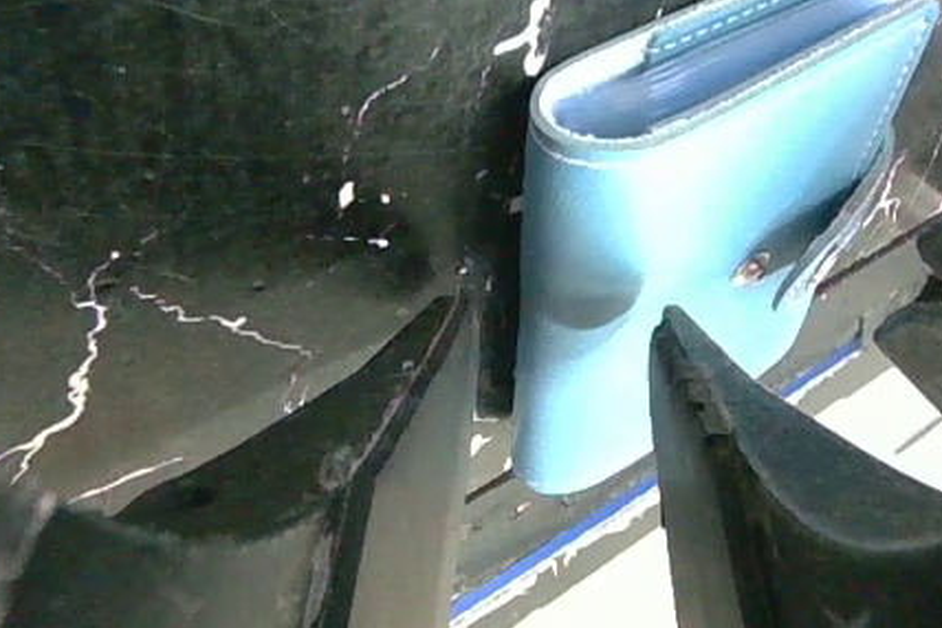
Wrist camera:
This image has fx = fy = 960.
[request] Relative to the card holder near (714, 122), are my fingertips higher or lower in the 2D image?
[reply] Lower.
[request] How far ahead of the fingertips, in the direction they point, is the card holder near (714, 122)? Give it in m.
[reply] Roughly 0.007 m.
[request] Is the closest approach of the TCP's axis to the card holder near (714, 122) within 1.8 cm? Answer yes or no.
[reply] No.
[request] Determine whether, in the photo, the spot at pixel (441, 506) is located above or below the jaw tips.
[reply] Below.
